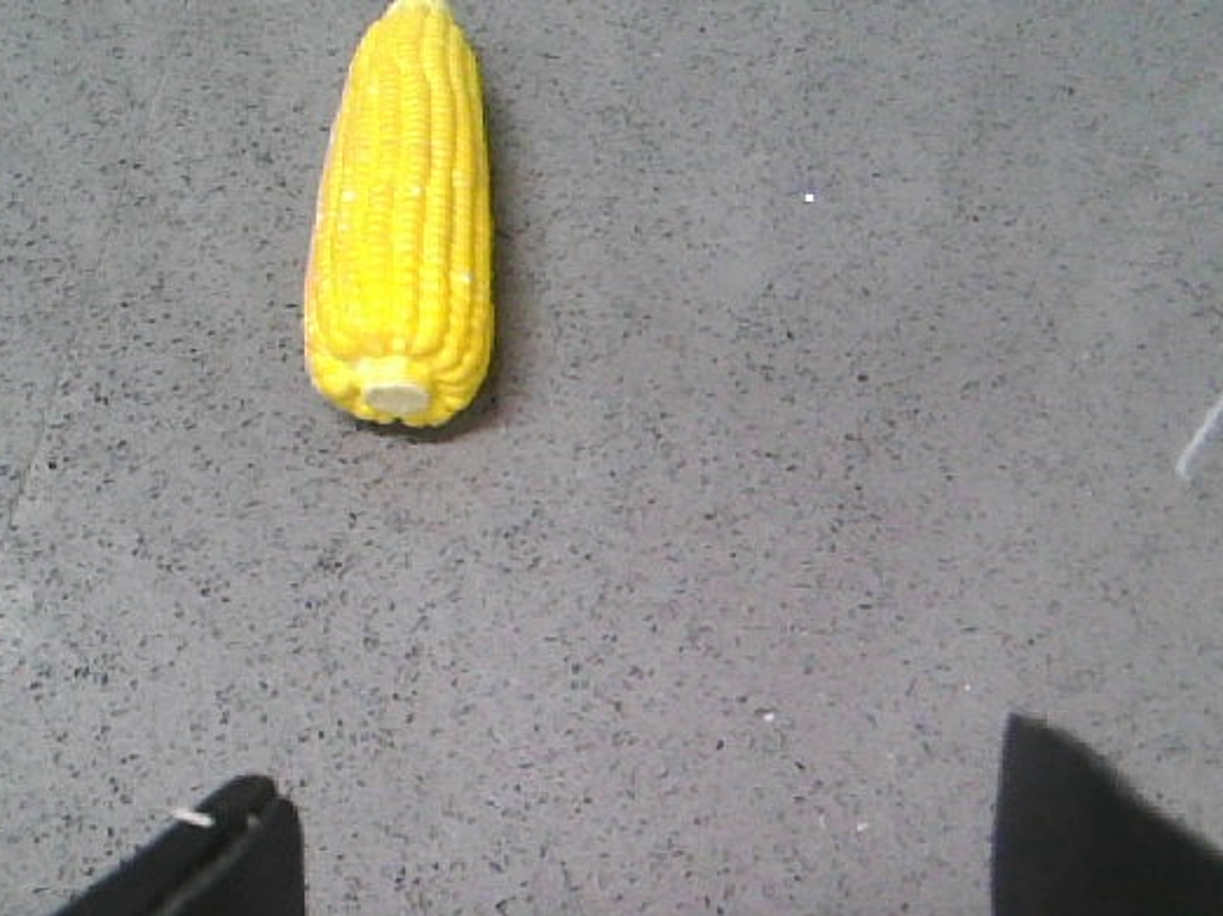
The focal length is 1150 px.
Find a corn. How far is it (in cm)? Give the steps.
Position in the image: (399, 317)
Edge pixels: (317, 213), (490, 213)
Apparent size = 490 − 317 = 173 px
Physical size ≈ 4.9 cm
Depth = focal length × physical size ÷ apparent size = 1150 × 4.9 ÷ 173 = 32.6 cm
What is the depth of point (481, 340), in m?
0.316
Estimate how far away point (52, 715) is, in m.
0.280
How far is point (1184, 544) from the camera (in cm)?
33.0
